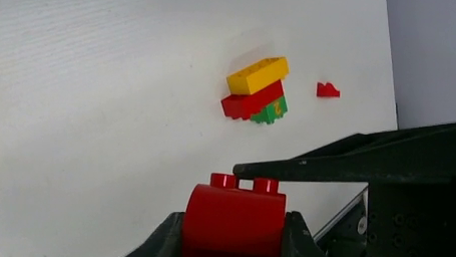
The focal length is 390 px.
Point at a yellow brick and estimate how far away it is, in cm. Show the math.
Pixel: (257, 76)
Edges: (229, 90), (287, 62)
Size in pixels = √((287 - 229)² + (90 - 62)²) = 64 px
Actual size ≈ 7.0 cm
Depth = focal length · actual size / size in pixels = 390 · 7.0 / 64 = 42.7 cm
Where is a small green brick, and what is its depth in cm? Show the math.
Pixel: (275, 110)
Edges: (257, 122), (286, 103)
Size in pixels = √((286 - 257)² + (122 - 103)²) = 35 px
Actual size ≈ 3.8 cm
Depth = focal length · actual size / size in pixels = 390 · 3.8 / 35 = 42.3 cm
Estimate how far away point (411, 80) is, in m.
0.69
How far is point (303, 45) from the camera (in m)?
0.48
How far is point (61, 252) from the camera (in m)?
0.32
